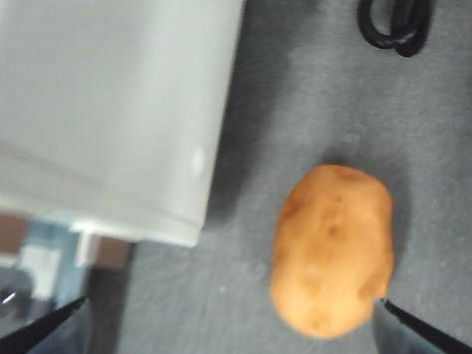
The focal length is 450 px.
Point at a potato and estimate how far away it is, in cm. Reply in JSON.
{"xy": [333, 251], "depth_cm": 22.6}
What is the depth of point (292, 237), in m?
0.236
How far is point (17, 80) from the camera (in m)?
0.124
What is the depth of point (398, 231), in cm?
27.0
